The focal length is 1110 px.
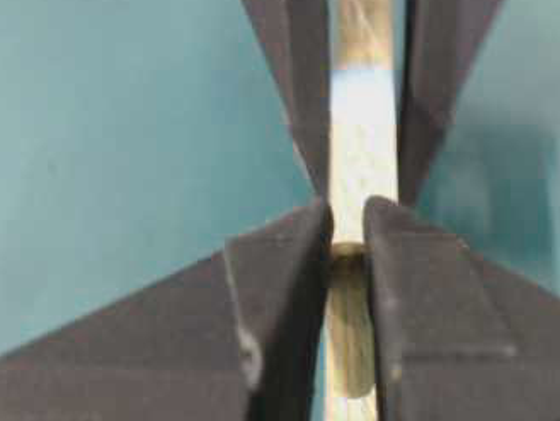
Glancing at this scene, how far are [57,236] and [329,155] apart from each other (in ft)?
0.28

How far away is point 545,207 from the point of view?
33.0cm

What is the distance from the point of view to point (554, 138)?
13.70 inches

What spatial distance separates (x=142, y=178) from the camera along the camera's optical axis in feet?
1.10

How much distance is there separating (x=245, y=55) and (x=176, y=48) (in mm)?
25

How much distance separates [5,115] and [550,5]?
0.19 meters

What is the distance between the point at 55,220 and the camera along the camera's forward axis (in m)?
0.33

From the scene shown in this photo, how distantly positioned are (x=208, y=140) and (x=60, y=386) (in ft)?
0.86

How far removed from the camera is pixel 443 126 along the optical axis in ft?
1.01

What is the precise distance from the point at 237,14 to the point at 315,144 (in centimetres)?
11.4

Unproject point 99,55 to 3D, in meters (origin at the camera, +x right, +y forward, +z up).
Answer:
(-0.061, 0.383, 0.053)

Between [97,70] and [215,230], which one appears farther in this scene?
[97,70]

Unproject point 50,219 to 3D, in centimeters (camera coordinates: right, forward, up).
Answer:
(-6.7, 33.0, -0.2)

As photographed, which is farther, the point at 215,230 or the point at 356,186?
the point at 215,230

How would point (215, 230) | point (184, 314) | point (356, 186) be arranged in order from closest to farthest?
point (184, 314) → point (356, 186) → point (215, 230)

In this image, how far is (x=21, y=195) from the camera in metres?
0.34

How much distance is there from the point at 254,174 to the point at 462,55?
73mm

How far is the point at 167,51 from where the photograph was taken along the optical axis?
380 mm

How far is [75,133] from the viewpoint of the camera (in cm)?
35.5

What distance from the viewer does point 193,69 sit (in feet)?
1.22

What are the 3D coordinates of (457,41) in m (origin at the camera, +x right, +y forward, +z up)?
(0.048, 0.297, 0.046)

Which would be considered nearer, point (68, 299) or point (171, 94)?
point (68, 299)

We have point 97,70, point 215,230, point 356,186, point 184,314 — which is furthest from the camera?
point 97,70
